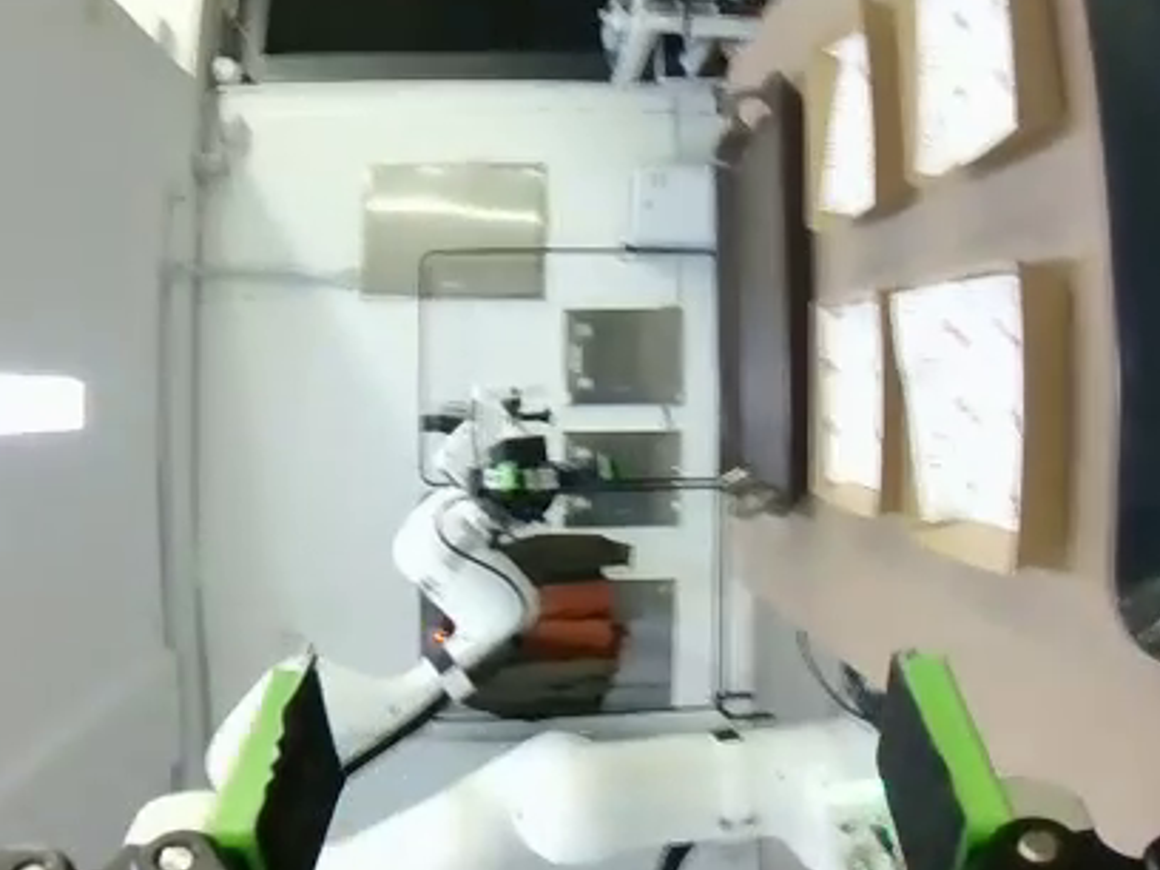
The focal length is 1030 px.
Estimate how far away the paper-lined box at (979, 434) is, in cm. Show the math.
Real size: about 14.6 cm
Edges: (979, 274), (979, 564)
Apparent size = 564 - 274 = 290 px
Distance from the camera = focal length * real size / apparent size = 1030 * 14.6 / 290 = 51.9 cm
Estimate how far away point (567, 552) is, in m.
4.154
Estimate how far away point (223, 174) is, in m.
4.450
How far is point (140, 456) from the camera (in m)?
3.694
